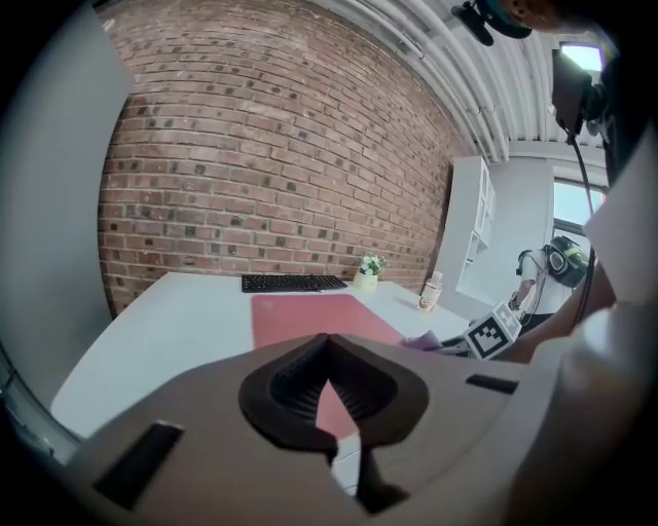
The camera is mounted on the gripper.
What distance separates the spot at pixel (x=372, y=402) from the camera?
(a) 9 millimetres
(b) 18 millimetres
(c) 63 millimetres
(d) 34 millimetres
c
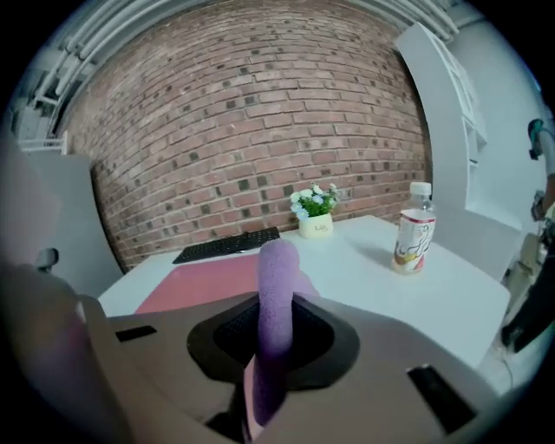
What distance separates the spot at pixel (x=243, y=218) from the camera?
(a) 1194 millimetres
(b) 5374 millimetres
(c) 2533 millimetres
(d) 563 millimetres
d
